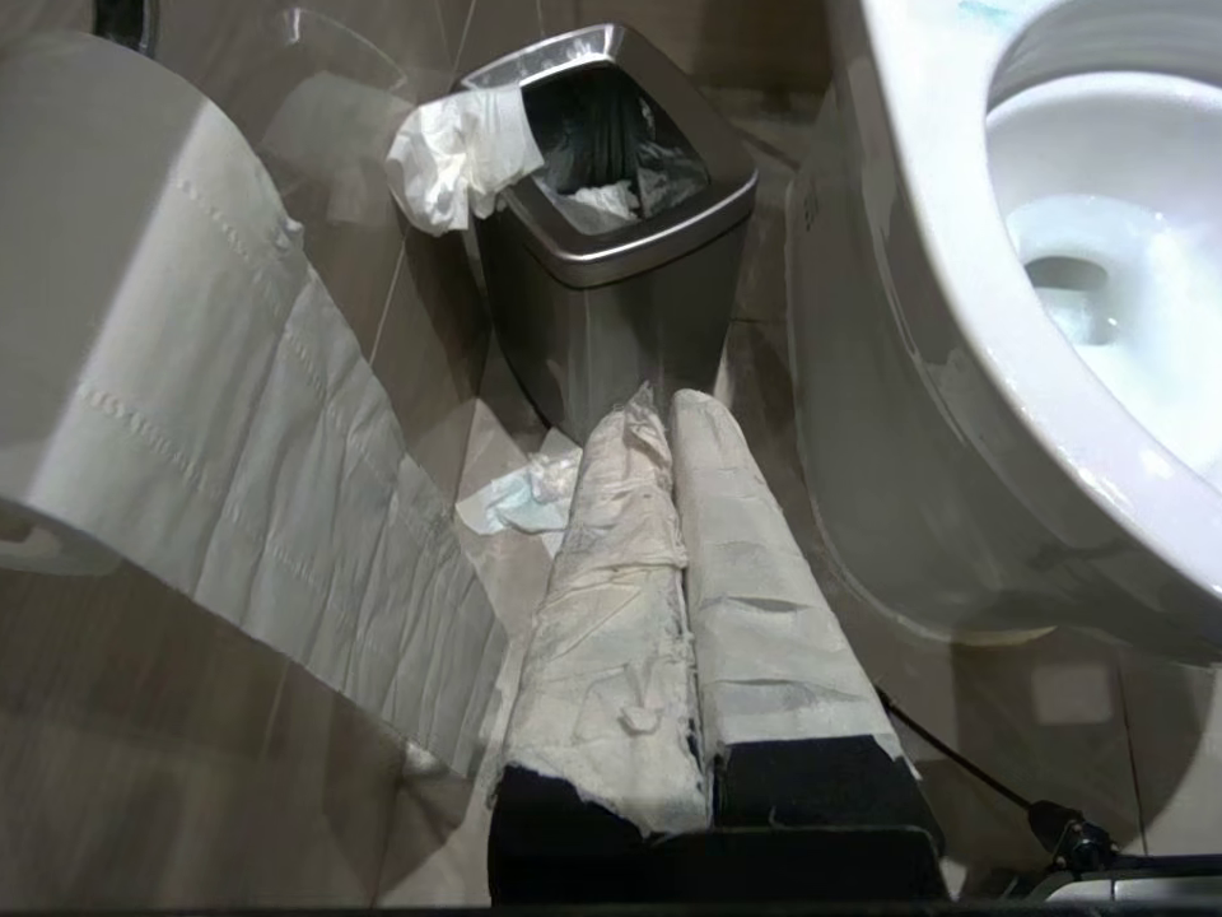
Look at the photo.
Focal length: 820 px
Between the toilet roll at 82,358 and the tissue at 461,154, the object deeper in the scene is the tissue.
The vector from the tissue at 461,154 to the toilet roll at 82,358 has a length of 19.6 inches.
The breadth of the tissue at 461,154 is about 4.2 inches.
